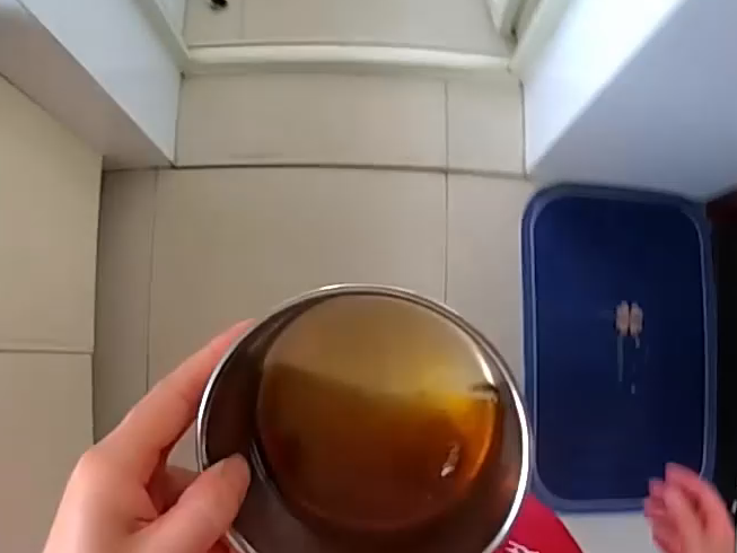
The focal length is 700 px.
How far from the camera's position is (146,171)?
1.388m

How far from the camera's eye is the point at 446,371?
312 millimetres

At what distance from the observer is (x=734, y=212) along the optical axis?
1.425m

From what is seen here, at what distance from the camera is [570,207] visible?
4.697 ft

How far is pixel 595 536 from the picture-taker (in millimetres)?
1249
